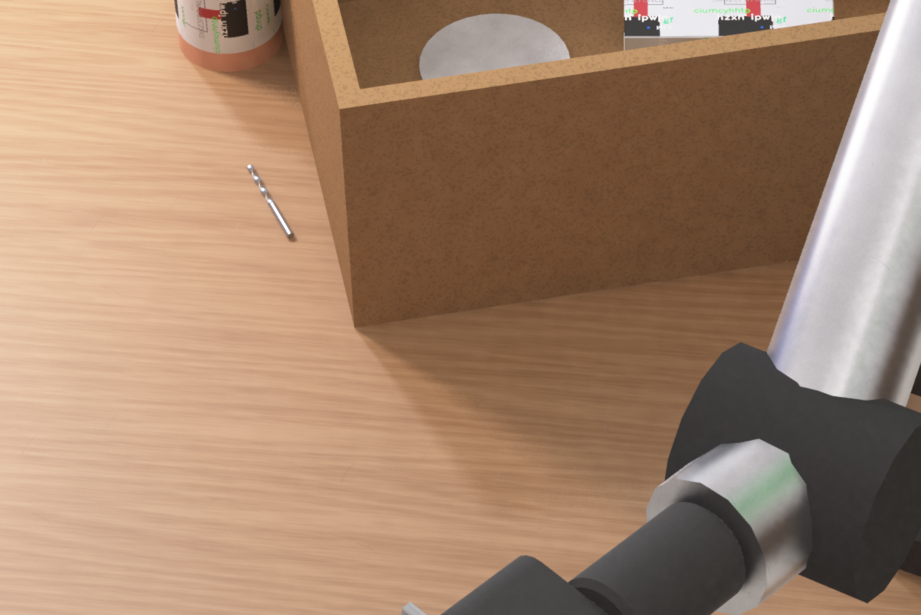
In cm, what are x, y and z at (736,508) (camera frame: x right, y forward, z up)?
(11.8, 166.1, -8.6)

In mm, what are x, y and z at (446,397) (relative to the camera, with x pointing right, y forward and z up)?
(-8, 2208, -51)

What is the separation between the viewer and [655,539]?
1.653 m

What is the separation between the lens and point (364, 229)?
2.196 metres

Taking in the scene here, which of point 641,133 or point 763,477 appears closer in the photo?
point 763,477

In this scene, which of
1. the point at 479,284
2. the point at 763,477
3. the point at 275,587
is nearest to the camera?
the point at 763,477

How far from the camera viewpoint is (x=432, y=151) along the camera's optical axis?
2164 millimetres

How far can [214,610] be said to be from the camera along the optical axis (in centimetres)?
209.9

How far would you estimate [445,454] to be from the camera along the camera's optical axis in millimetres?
2176

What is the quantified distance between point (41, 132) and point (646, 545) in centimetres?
82.9

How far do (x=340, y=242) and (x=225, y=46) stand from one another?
20.6cm

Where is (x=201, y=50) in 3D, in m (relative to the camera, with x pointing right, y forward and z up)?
(-0.161, 2.407, 0.160)

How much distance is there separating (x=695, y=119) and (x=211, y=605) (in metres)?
0.388

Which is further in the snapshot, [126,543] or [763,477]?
[126,543]

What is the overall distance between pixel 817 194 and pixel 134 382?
41.0 centimetres

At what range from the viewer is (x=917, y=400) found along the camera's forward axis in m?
2.045

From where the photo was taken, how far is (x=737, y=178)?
87.50 inches

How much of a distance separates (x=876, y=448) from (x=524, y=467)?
0.510 metres

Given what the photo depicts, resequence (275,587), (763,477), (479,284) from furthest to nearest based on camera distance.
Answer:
(479,284) → (275,587) → (763,477)

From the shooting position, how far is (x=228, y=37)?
7.853ft

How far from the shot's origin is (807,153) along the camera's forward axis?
2.219 m

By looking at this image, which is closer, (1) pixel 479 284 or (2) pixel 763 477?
(2) pixel 763 477

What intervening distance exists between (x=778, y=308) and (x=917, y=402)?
0.712 ft
